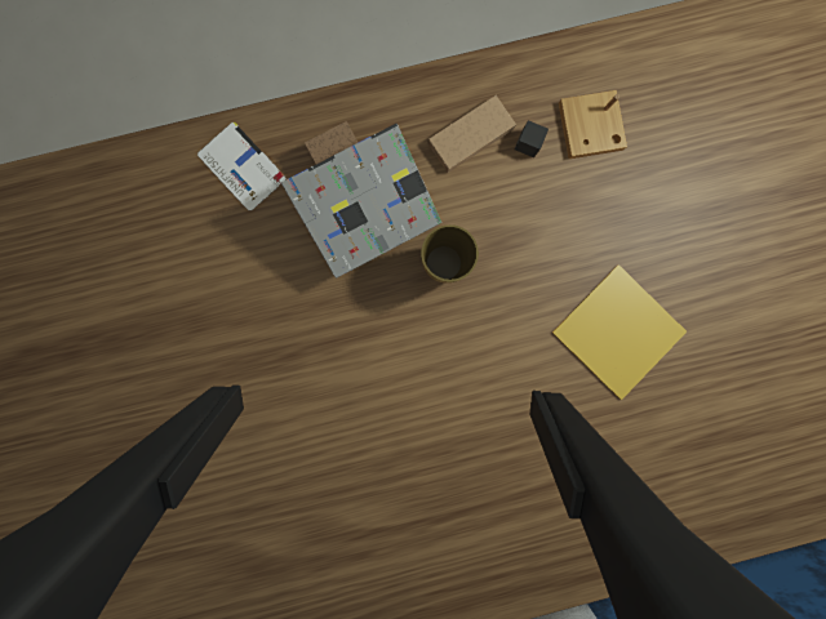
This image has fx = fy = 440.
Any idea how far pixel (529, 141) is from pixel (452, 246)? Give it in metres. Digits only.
0.136
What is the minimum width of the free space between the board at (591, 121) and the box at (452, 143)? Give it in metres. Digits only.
0.054
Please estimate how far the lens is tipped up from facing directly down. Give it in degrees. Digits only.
2
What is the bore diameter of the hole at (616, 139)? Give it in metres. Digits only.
0.011
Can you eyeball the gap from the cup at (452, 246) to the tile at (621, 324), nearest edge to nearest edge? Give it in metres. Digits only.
0.118
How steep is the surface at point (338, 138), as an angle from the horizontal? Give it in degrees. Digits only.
0
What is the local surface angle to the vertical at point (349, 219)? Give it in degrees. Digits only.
68
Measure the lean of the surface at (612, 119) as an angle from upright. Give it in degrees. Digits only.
90
